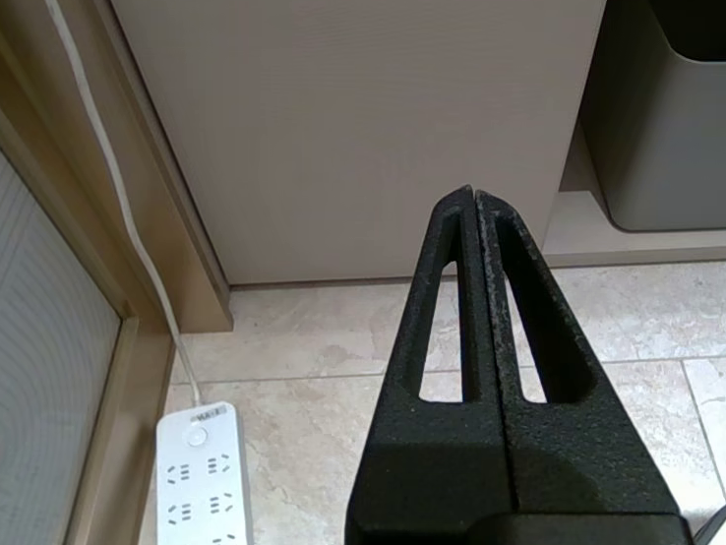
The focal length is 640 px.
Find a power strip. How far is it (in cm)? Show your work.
Position in the image: (202, 473)
Opposite edges: (157, 486), (246, 484)
Size in the image = sqrt((246 - 157)^2 + (486 - 484)^2) = 89 px
Real size: about 9.7 cm
Distance from the camera = focal length * real size / size in the image = 640 * 9.7 / 89 = 69.8 cm
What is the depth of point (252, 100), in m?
0.585
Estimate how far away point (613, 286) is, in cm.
86.0
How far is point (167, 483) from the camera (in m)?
0.684
